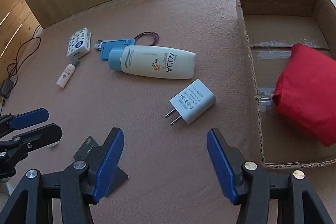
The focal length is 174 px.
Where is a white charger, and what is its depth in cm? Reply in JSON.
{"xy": [190, 101], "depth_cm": 20.4}
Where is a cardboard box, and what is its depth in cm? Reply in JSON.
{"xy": [250, 65], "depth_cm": 15.5}
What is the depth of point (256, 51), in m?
0.23
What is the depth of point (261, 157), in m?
0.11
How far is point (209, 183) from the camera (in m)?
0.17
